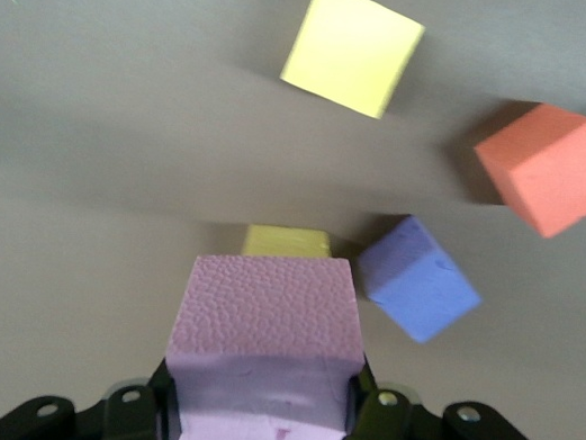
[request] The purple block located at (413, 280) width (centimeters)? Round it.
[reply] ~6 centimeters
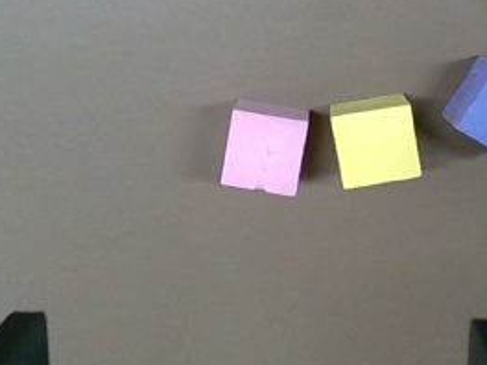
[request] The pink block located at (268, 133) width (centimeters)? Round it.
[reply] ~6 centimeters
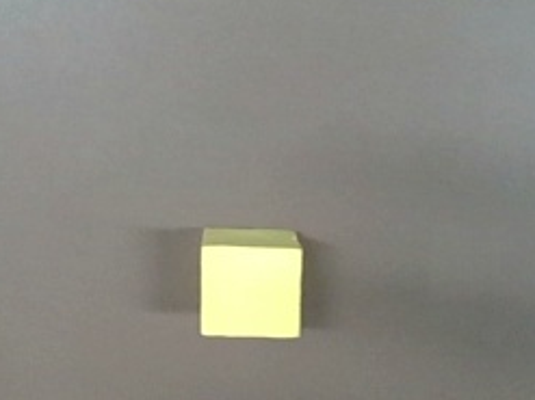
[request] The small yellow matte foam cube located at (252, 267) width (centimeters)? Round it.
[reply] ~6 centimeters
